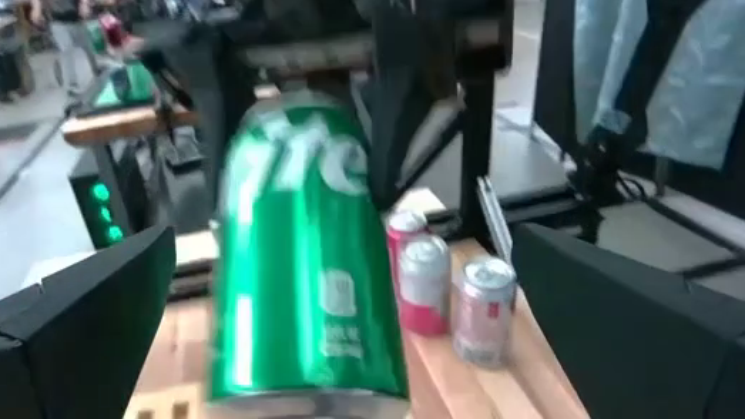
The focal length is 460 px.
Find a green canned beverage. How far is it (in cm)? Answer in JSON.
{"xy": [308, 357], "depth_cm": 12.7}
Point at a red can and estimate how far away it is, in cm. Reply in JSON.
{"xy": [406, 224], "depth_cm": 62.5}
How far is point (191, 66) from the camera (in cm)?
21.8
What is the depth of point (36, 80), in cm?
524.0
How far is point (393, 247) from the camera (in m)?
0.629
